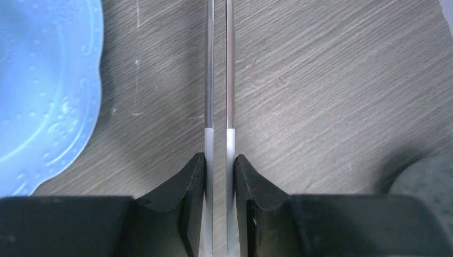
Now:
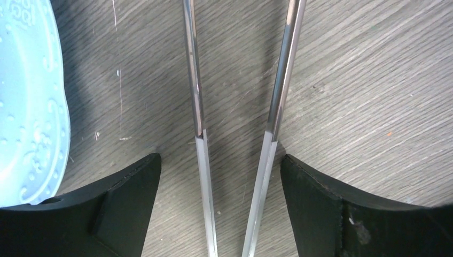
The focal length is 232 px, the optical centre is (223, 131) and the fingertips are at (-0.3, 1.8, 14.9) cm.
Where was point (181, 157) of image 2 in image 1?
[182, 130]
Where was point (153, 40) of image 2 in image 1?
[165, 40]
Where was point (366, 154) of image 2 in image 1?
[318, 129]
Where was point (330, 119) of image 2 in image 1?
[292, 102]
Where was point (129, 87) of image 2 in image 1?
[144, 73]
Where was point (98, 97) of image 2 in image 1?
[118, 80]
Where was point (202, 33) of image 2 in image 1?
[202, 37]
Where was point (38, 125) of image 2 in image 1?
[67, 99]
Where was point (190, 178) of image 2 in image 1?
[188, 147]
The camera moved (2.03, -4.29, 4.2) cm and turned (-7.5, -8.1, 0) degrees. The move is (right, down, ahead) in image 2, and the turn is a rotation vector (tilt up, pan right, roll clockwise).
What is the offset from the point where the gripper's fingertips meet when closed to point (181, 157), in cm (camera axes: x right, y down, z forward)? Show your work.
In image 1: (182, 130)
Lens distortion: small
With the camera's turn undone = (182, 130) rotated by (7.5, 8.1, 0) degrees = (215, 100)
Shift in y = 100 - 157 = -57 px
Pixels from centre = 100 - 131 = -31 px
Depth = (focal length × move down - pixels from centre × move ahead) / shift = (232 × (-4.29) - (-31) × 4.2) / (-57) = (-995.28 - (-130.2)) / (-57) = -865.08 / (-57) = 15.2 cm
Right of the camera = (x - centre x) × depth / focal length = (181 - 223) × 15.2 / 232 = -2.8 cm
Down from the camera = (y - centre y) × depth / focal length = (157 - 131) × 15.2 / 232 = 1.7 cm
Offset = (right, down, depth) - fingertips = (-2.8, 1.7, 15.2) - (-0.3, 1.8, 14.9) = (-2.5, -0.1, 0.3) cm
Between the fingers? maybe
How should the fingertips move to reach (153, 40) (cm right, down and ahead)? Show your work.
In image 1: (165, 40)
Lens distortion: small
With the camera's turn undone = (165, 40) rotated by (7.5, 8.1, 0) degrees = (196, 6)
Shift in x = 196 - 153 = 43 px
Pixels from centre = 196 - 223 = -27 px
Depth = (focal length × move right - pixels from centre × move ahead) / shift = (232 × 2.03 - (-27) × 4.2) / 43 = (470.96 - (-113.4)) / 43 = 584.36 / 43 = 13.6 cm
Right of the camera = (x - centre x) × depth / focal length = (153 - 223) × 13.6 / 232 = -4.1 cm
Down from the camera = (y - centre y) × depth / focal length = (40 - 131) × 13.6 / 232 = -5.3 cm
Offset = (right, down, depth) - fingertips = (-4.1, -5.3, 13.6) - (-0.3, 1.8, 14.9) = (-3.8, -7.1, -1.3) cm
Between the fingers? no
